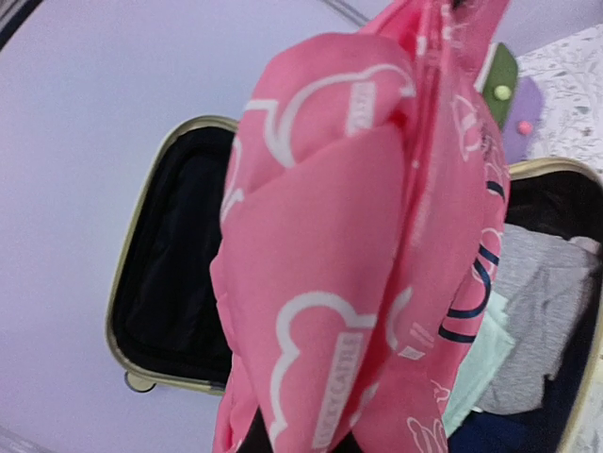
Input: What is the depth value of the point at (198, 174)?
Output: 18.2 inches
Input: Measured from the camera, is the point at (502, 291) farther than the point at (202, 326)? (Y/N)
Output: N
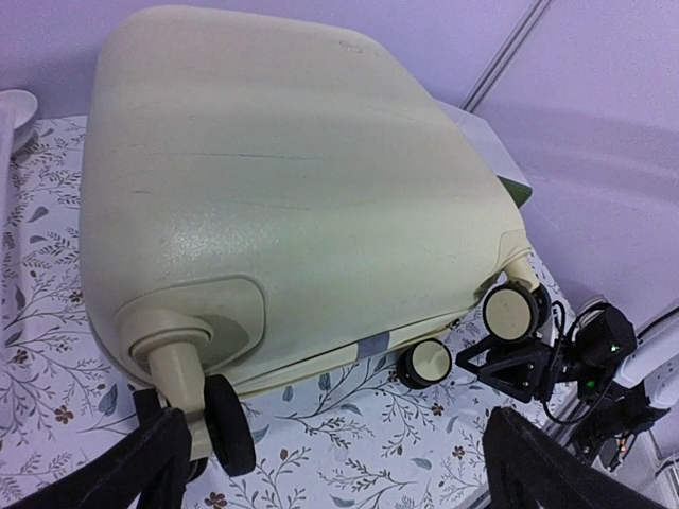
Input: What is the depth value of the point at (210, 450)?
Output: 5.9 inches
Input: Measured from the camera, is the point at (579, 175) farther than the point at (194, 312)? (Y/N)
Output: Y
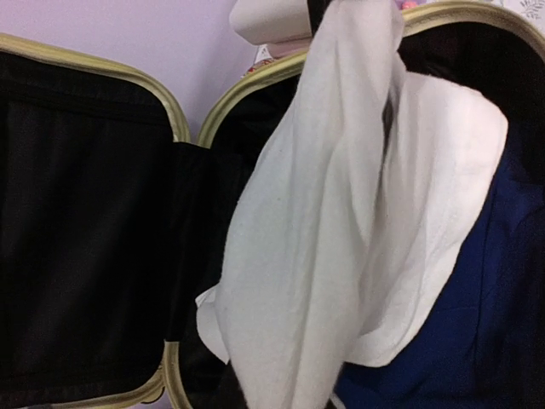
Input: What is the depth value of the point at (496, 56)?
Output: 6.9 inches
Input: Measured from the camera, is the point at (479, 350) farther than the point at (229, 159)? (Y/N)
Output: N
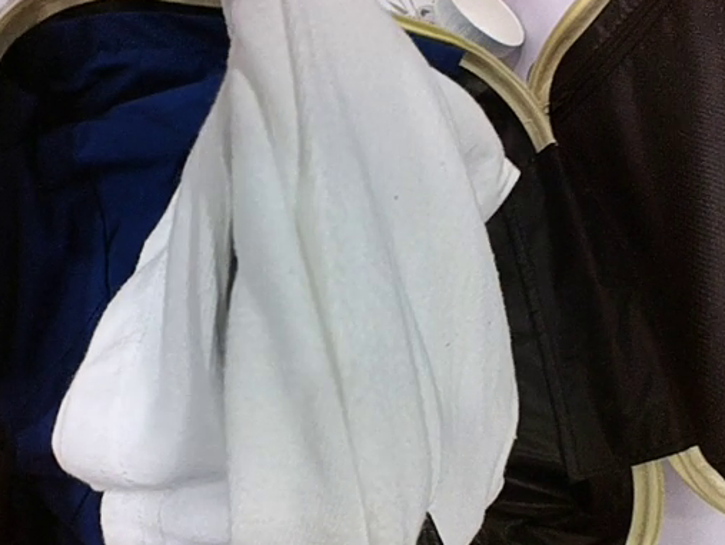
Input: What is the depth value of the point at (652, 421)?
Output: 11.0 inches
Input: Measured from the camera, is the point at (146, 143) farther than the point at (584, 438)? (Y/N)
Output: N
